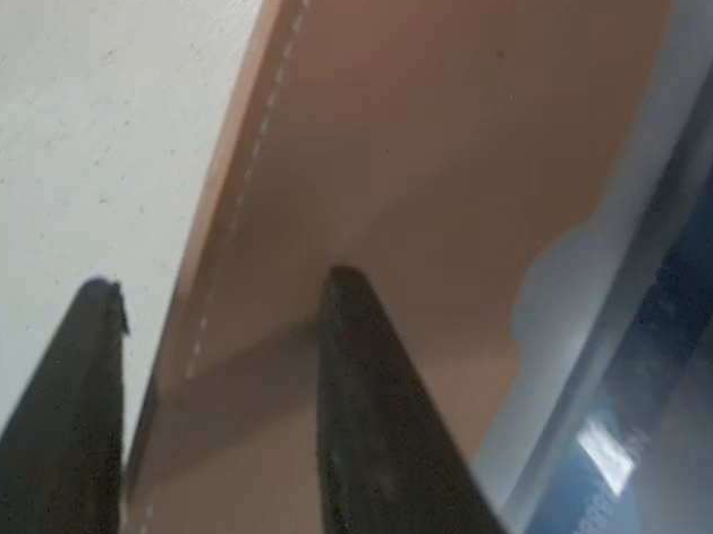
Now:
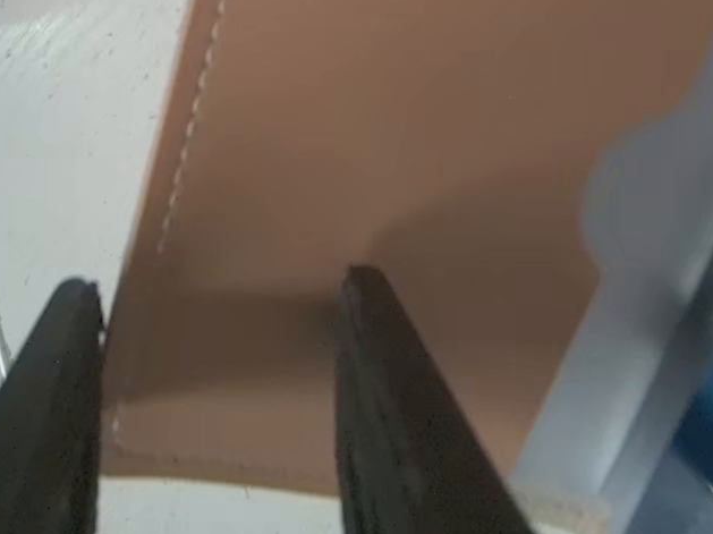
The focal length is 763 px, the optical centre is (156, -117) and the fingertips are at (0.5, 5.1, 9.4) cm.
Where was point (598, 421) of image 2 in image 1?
[506, 459]
